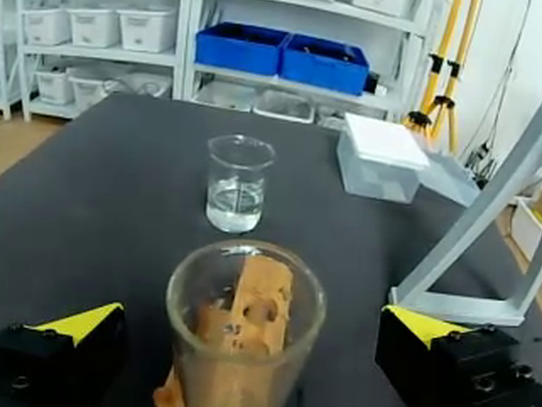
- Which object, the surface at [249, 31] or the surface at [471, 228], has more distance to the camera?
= surface at [249, 31]
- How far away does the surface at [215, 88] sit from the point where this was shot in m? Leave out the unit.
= 2.04
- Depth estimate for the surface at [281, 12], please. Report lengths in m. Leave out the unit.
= 1.96
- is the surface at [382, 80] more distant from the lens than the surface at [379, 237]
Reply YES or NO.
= YES
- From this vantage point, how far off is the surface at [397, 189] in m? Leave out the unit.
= 0.46
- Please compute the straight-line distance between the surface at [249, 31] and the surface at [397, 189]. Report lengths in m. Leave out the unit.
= 1.86
